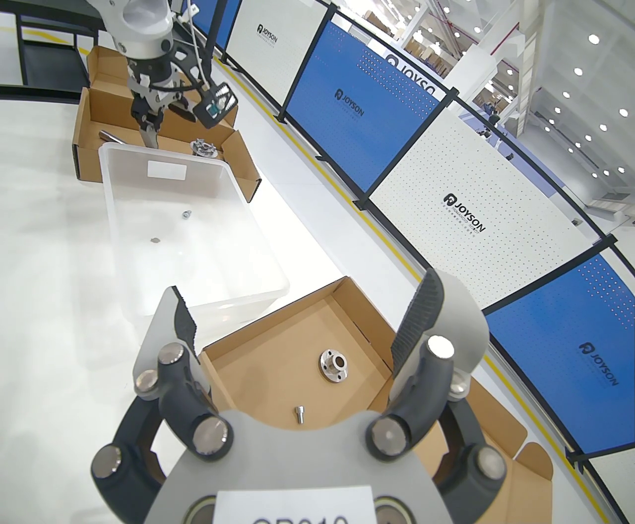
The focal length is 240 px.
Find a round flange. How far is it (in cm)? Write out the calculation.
Position in the image: (333, 365)
Edge pixels: (319, 366), (347, 366)
Size in the image = 347 − 319 = 28 px
Real size ≈ 4.5 cm
Depth = focal length × real size ÷ size in the image = 240 × 4.5 ÷ 28 = 38.6 cm
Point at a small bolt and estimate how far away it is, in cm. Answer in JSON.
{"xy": [300, 414], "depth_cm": 31.1}
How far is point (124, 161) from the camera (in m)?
0.38
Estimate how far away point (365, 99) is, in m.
1.26
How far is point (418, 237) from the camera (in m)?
1.35
